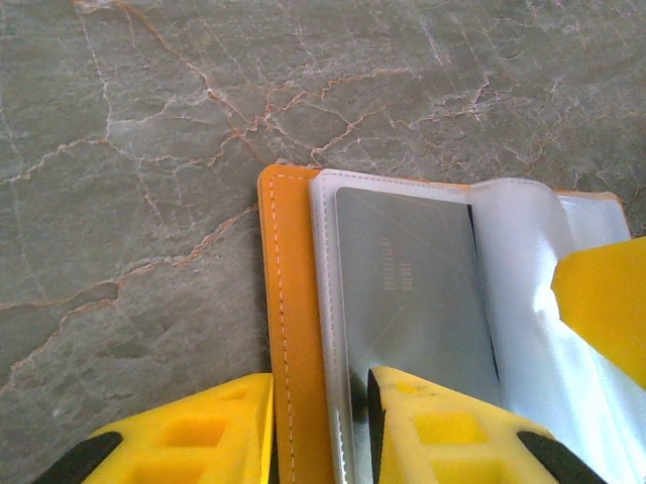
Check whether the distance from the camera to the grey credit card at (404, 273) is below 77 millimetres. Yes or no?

No.

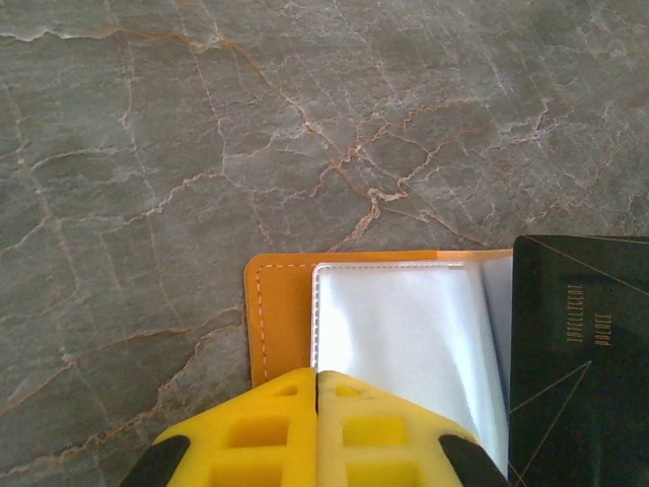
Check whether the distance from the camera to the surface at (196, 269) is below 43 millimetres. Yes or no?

No.

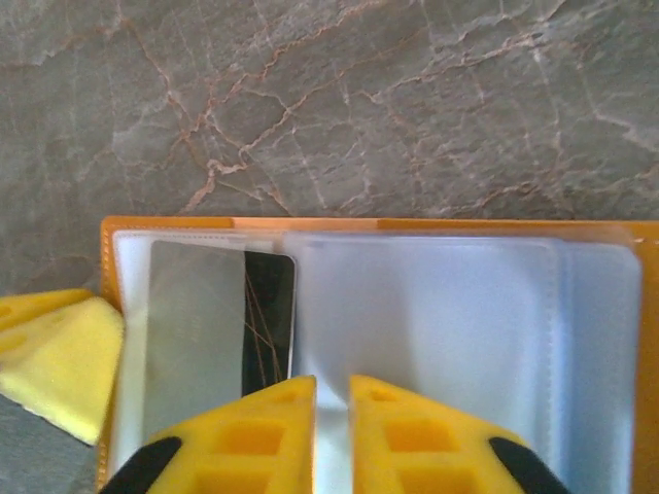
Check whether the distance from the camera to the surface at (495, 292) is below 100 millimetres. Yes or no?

Yes.

